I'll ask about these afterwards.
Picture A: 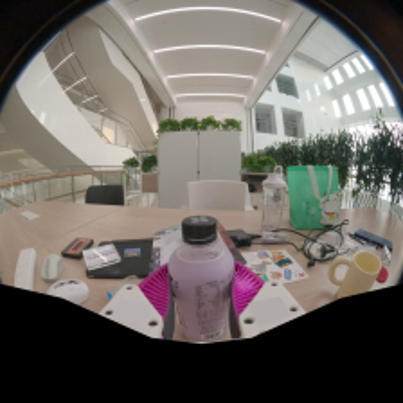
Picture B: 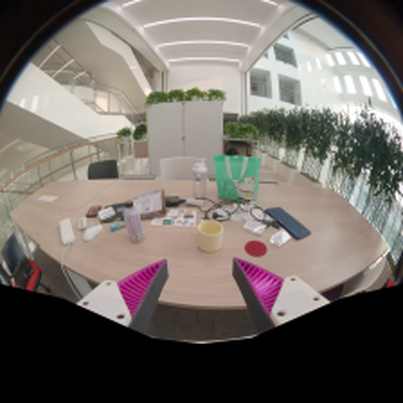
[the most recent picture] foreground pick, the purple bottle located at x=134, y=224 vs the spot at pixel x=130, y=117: The purple bottle located at x=134, y=224.
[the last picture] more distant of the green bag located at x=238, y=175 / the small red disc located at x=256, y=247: The green bag.
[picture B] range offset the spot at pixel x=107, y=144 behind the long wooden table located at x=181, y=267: 11.7 ft.
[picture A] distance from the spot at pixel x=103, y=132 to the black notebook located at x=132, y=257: 16.4 ft.
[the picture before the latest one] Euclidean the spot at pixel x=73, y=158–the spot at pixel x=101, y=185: 7.7 ft.
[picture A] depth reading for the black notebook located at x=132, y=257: 1.1 ft.
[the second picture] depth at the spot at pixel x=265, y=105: 18.1 ft.
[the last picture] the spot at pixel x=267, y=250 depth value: 1.8 ft.
